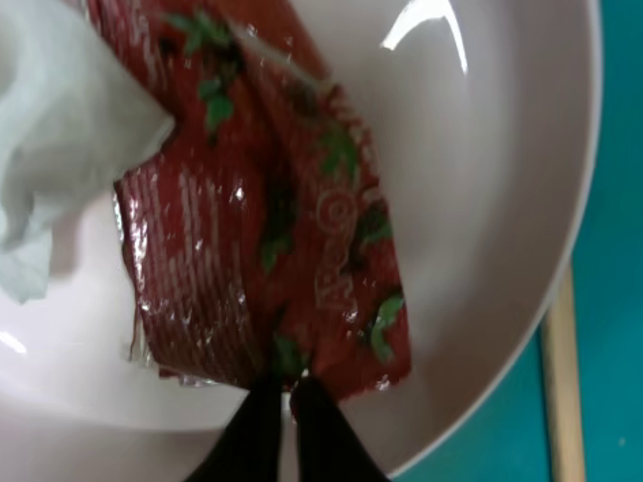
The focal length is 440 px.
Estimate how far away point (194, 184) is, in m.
0.09
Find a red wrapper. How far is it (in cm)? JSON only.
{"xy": [260, 256], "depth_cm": 9.0}
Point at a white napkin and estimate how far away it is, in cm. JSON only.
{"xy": [7, 120], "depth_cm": 8.0}
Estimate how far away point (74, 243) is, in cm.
11.4
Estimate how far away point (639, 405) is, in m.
0.11
